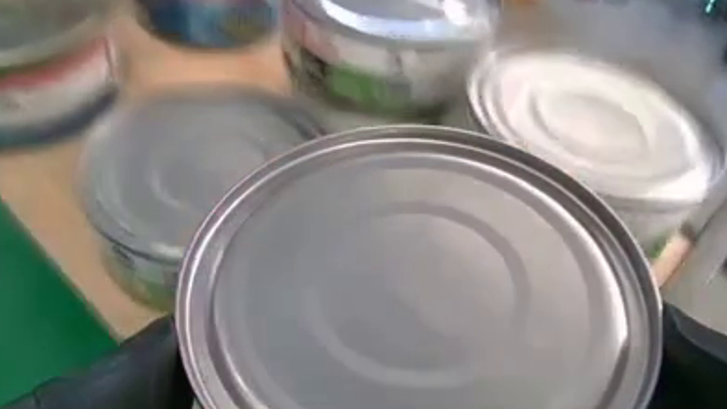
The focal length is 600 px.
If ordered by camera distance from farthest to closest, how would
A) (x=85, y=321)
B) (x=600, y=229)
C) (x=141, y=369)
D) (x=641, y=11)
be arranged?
(x=641, y=11) → (x=85, y=321) → (x=600, y=229) → (x=141, y=369)

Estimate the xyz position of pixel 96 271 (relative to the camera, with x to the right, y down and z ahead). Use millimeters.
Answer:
(-99, 25, 221)

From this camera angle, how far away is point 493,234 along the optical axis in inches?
4.19

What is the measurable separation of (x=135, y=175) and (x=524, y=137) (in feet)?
0.424

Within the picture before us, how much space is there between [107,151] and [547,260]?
0.161m

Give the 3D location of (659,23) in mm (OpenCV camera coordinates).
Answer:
(1261, -771, 2574)

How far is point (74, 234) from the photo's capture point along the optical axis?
0.230m

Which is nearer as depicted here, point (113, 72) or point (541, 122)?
point (541, 122)

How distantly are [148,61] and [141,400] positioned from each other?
239mm

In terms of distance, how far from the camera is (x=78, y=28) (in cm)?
23.2

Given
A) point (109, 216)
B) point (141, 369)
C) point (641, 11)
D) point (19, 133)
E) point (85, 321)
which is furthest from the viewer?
point (641, 11)

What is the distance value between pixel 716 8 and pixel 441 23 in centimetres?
302.4

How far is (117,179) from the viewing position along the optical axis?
0.656 ft

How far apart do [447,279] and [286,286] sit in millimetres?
27

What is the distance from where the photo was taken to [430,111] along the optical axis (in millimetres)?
231

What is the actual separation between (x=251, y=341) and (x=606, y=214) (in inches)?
2.60

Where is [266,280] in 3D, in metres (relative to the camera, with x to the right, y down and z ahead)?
(-0.016, 0.013, 0.101)

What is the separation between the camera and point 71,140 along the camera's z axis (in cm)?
25.3

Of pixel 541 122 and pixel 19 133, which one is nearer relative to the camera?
pixel 541 122

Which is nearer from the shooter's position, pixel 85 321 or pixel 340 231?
pixel 340 231

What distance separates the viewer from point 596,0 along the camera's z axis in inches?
104.05

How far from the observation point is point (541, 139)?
19.2cm

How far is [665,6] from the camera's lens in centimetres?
268.9
